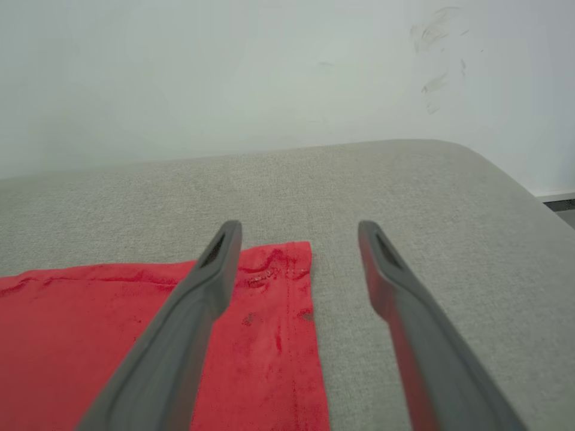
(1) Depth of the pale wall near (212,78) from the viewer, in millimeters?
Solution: 498
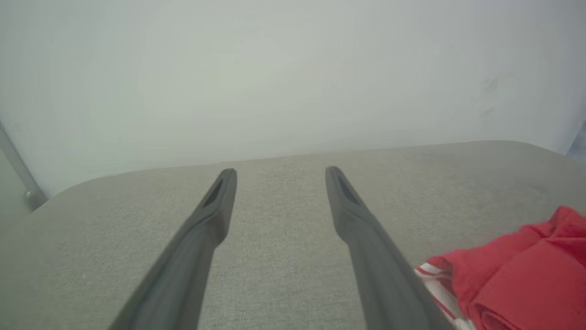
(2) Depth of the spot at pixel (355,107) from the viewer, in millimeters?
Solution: 653
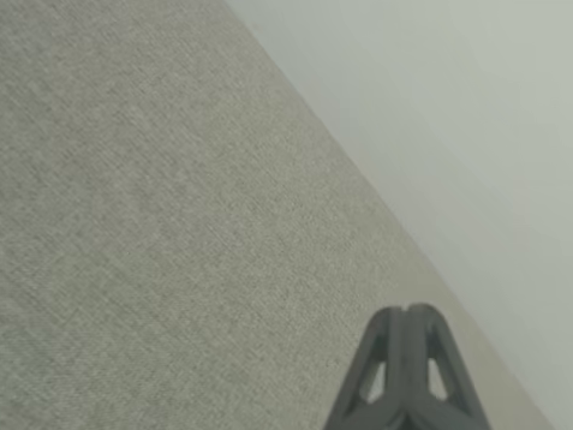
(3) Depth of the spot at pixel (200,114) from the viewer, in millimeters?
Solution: 308
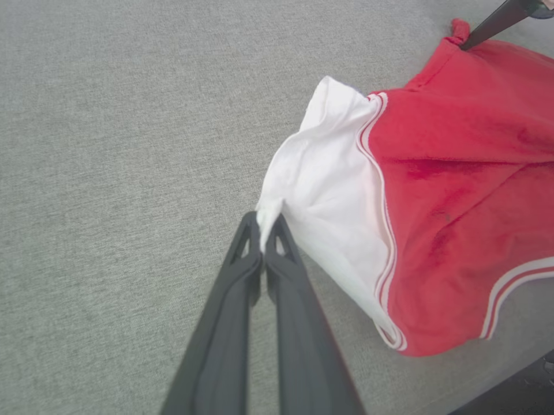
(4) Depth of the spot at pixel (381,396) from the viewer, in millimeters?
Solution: 176
